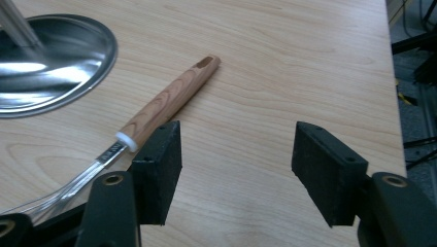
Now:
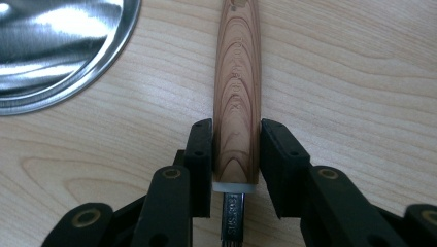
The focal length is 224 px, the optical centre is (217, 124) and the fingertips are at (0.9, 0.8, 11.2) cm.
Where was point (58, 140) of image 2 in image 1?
[39, 133]
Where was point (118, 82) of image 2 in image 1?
[91, 101]
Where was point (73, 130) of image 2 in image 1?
[52, 127]
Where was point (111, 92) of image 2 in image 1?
[85, 106]
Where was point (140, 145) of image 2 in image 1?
[98, 136]
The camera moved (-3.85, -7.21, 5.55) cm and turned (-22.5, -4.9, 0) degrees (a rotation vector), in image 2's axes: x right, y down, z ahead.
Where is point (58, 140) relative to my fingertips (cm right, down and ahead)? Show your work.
Same point in image 1: (39, 133)
Lens distortion: small
With the camera's turn undone = (39, 133) rotated by (22.5, 4.9, 0) degrees = (59, 44)
Parallax in y = 44 − 140 = -96 px
Pixels from centre = 44 − 124 = -80 px
Depth = (focal length × move down − pixels from centre × move ahead) / parallax = (224 × (-7.21) − (-80) × 5.55) / (-96) = (-1615.04 − (-444)) / (-96) = -1171.04 / (-96) = 12.2 cm
Right of the camera = (x − centre x) × depth / focal length = (58 − 217) × 12.2 / 224 = -8.7 cm
Down from the camera = (y − centre y) × depth / focal length = (140 − 124) × 12.2 / 224 = 0.9 cm
From the fingertips = (right, down, depth) − fingertips = (-8.7, 0.9, 12.2) − (0.9, 0.8, 11.2) = (-9.6, 0.1, 1.0) cm
Is that point where the fingertips would close? no
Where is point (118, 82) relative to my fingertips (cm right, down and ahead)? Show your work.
Same point in image 1: (91, 101)
Lens distortion: small
With the camera's turn undone = (91, 101) rotated by (22.5, 4.9, 0) degrees = (101, 7)
Parallax in y = 7 − 82 = -75 px
Pixels from centre = 7 − 124 = -117 px
Depth = (focal length × move down − pixels from centre × move ahead) / parallax = (224 × (-7.21) − (-117) × 5.55) / (-75) = (-1615.04 − (-649.35)) / (-75) = -965.69 / (-75) = 12.9 cm
Right of the camera = (x − centre x) × depth / focal length = (118 − 217) × 12.9 / 224 = -5.7 cm
Down from the camera = (y − centre y) × depth / focal length = (82 − 124) × 12.9 / 224 = -2.4 cm
From the fingertips = (right, down, depth) − fingertips = (-5.7, -2.4, 12.9) − (0.9, 0.8, 11.2) = (-6.6, -3.2, 1.7) cm
Is that point where the fingertips would close? no
